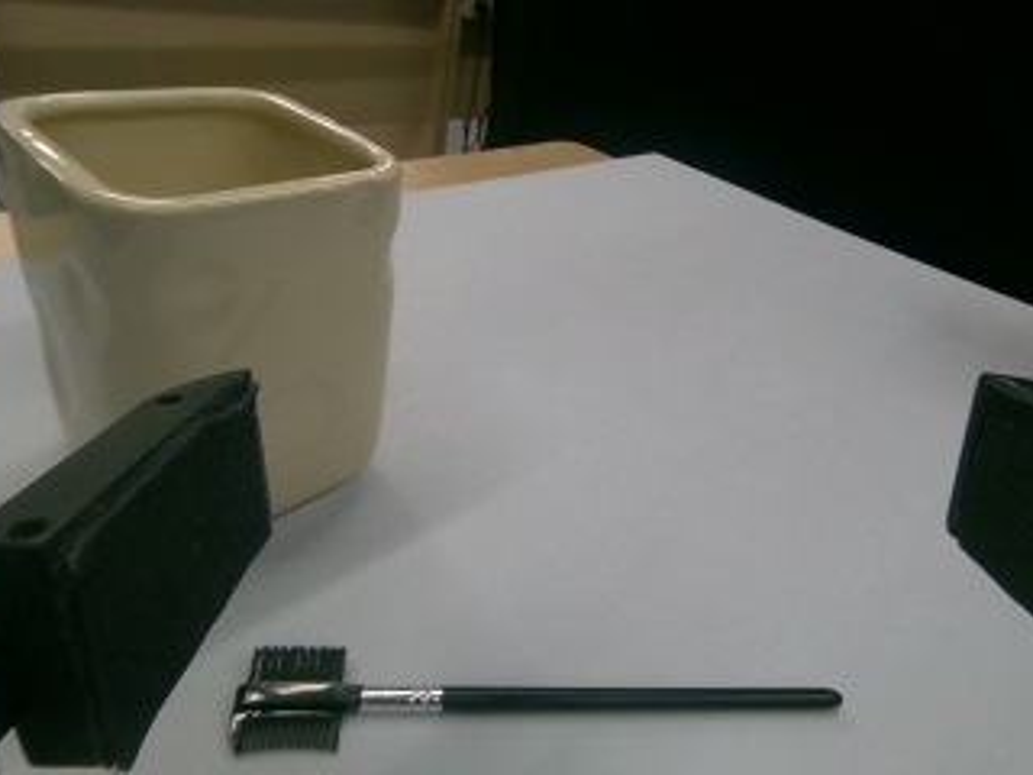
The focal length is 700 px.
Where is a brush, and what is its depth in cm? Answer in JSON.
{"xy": [295, 695], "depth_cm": 17.2}
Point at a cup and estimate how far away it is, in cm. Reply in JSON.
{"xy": [204, 201], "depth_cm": 14.8}
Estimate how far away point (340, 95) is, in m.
1.735
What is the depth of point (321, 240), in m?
0.172
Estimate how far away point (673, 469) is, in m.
0.280
